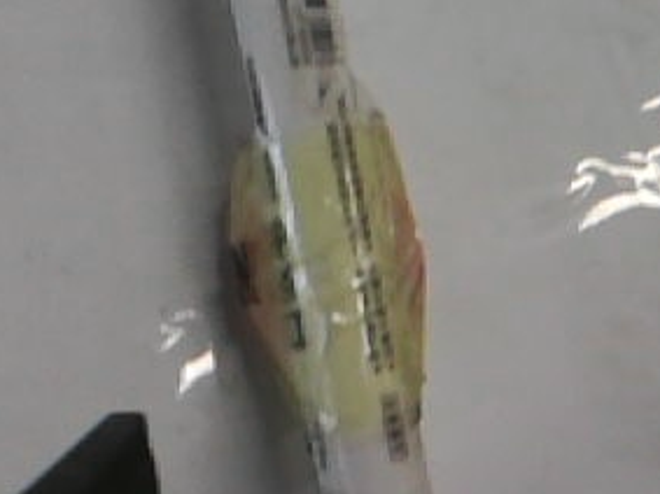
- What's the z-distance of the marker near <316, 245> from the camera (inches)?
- about 6.0 in
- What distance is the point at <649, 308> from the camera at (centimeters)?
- about 20.0 cm
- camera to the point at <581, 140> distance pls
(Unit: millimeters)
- about 197 mm
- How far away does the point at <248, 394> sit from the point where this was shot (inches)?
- about 6.7 in
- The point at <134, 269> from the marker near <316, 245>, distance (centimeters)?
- about 2.9 cm
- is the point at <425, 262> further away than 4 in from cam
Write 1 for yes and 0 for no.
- 1
